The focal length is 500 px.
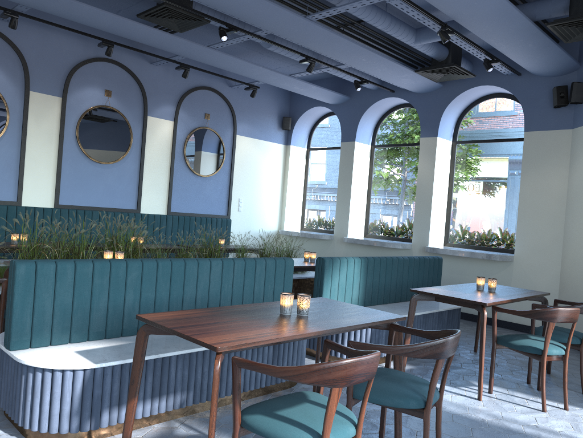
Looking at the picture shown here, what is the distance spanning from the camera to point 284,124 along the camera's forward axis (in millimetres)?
9876

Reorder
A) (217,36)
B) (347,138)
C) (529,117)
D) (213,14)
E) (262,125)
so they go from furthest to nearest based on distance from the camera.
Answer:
(262,125) → (347,138) → (217,36) → (529,117) → (213,14)

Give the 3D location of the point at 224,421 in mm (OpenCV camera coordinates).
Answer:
(-420, 1268, 3173)

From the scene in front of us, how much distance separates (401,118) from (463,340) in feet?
14.1

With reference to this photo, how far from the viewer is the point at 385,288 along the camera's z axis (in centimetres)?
534

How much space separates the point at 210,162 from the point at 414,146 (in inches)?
139

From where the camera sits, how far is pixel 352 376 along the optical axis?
197 cm

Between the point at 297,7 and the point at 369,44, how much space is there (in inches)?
52.2

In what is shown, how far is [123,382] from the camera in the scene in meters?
2.84

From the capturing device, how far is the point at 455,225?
8.01 meters

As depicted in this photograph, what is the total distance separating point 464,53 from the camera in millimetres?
7505

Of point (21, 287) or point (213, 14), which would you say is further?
point (213, 14)

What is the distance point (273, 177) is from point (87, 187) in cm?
368

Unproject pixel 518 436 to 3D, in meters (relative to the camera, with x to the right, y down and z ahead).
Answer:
(1.48, 1.42, 3.29)

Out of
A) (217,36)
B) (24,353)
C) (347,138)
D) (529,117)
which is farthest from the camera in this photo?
(347,138)

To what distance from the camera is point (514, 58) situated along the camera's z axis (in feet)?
20.1

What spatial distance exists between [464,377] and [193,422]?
2.56m

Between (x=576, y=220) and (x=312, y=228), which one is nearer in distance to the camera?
(x=576, y=220)

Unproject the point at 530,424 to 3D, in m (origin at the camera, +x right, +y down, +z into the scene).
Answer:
(1.67, 1.43, 3.51)

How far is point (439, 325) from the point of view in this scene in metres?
5.37

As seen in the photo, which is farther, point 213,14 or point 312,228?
point 312,228

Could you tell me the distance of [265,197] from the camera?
9.78 m

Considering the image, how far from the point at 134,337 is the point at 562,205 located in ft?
18.3
